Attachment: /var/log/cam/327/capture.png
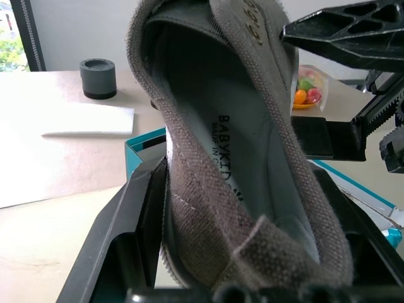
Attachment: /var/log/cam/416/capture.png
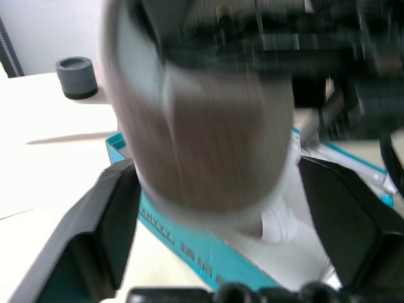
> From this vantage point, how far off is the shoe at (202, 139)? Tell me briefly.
About 3.0 inches from the camera.
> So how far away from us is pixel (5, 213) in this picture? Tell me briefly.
10.5 inches.
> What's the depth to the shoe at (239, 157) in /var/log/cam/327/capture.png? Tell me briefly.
About 3.8 inches from the camera.
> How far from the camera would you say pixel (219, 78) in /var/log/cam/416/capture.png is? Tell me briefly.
3.1 inches.
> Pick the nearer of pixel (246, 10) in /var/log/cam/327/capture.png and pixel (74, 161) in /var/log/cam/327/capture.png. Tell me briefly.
Looks like pixel (246, 10) in /var/log/cam/327/capture.png.
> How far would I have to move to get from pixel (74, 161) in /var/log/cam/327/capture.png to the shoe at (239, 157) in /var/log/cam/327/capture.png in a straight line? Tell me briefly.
Around 11.9 inches, point to point.
